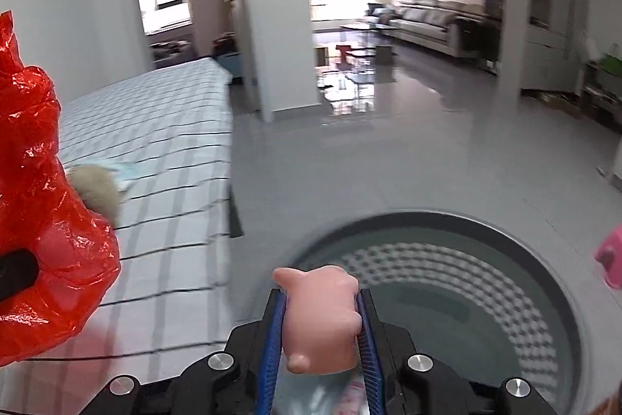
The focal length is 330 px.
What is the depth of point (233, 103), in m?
2.792
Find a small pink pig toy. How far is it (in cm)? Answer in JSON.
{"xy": [321, 324], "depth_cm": 10.4}
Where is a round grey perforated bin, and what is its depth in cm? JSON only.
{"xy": [479, 303], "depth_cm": 30.6}
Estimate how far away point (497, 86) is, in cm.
297.9
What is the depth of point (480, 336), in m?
0.310
